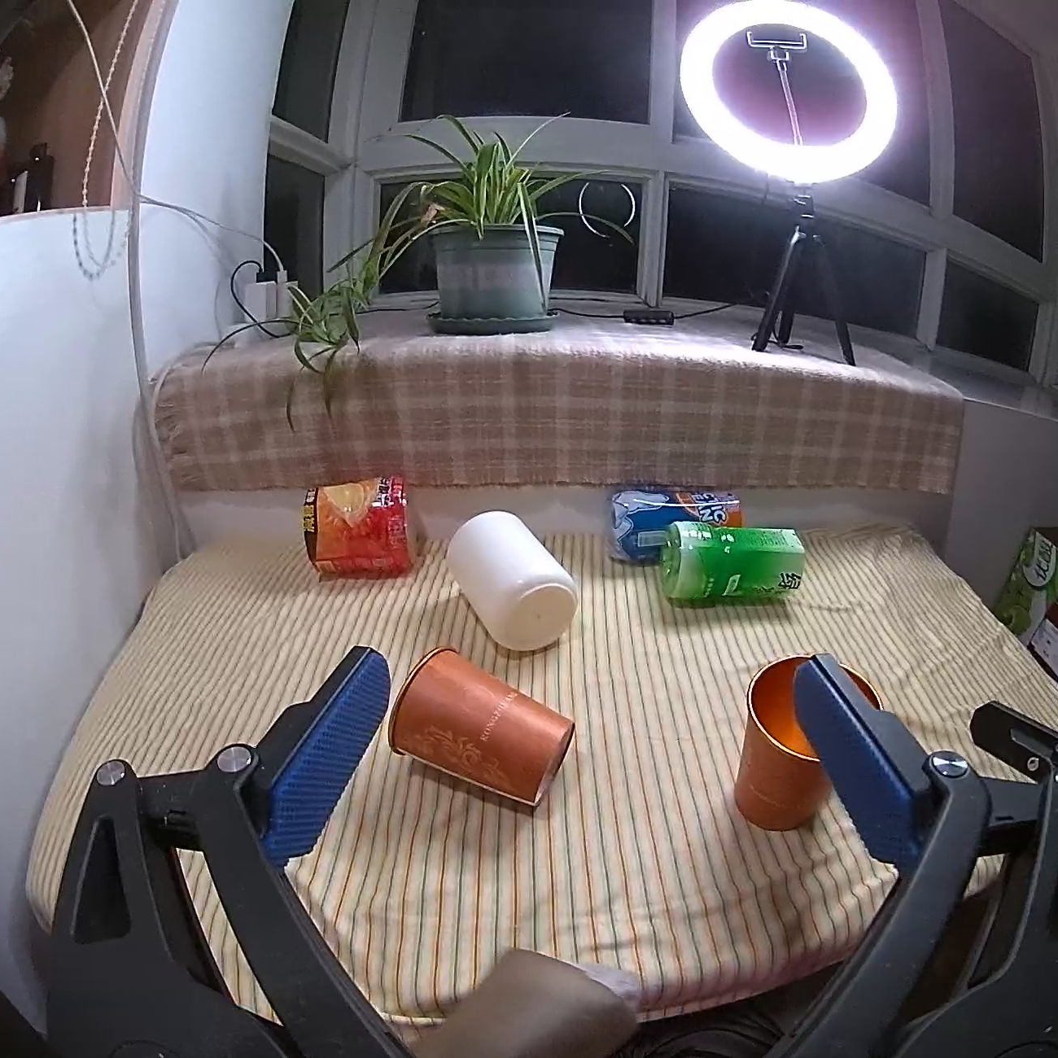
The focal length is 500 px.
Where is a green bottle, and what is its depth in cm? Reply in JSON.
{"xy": [704, 560], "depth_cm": 39.7}
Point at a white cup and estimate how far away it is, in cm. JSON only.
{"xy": [518, 589], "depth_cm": 33.1}
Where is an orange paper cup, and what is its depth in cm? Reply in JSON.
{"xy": [780, 788], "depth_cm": 20.7}
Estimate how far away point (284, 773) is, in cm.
6.1
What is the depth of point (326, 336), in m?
0.369
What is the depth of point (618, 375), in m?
0.437
